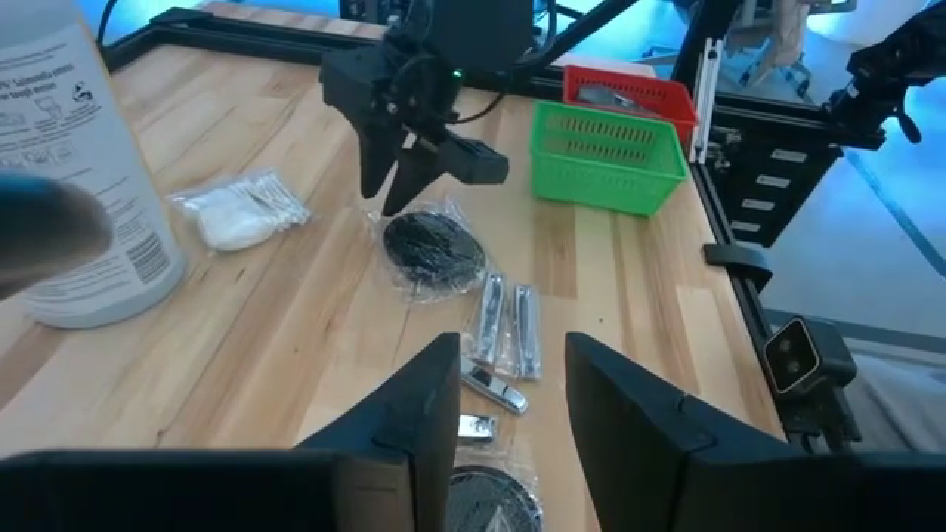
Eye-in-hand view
Turn this picture upside down. Is the label at 67,141 then on the right or left of the round black packet at 435,251?
right
If the label at 67,141 were knocked directly away from the round black packet at 435,251, would it slide toward the right or left edge of the picture?
left
Ranking the objects by how close they appear to the image's bottom edge, closest first, does the round black packet at 435,251 rank above the label at 67,141?
yes
Relative to the round black packet at 435,251, does the label at 67,141 belong to the foreground or the background of the shot?
the foreground
Suppose a cable pulls the label at 67,141 and the round black packet at 435,251 toward the lens at the same speed. Does the label at 67,141 arrive first?
yes
